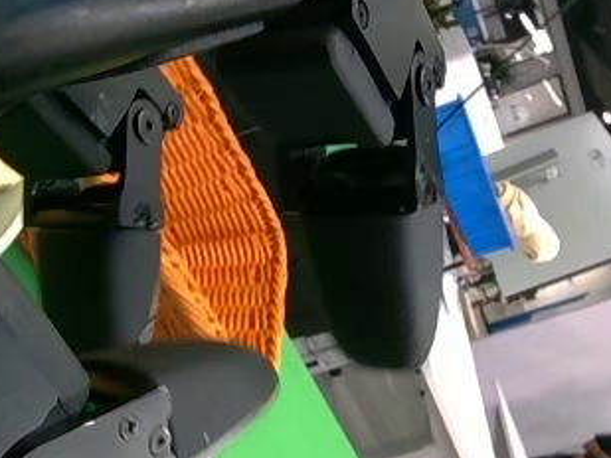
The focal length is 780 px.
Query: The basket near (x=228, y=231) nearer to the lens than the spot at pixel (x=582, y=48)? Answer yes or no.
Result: Yes.
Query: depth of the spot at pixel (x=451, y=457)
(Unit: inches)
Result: Estimated at 57.2in.
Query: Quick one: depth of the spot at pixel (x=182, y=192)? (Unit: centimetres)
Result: It's about 56.0cm away.
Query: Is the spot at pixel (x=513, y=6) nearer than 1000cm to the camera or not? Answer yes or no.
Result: Yes.
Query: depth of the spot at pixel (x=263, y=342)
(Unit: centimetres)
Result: Roughly 50.6cm.
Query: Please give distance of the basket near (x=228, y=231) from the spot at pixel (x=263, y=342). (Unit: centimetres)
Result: 10.6cm or so.
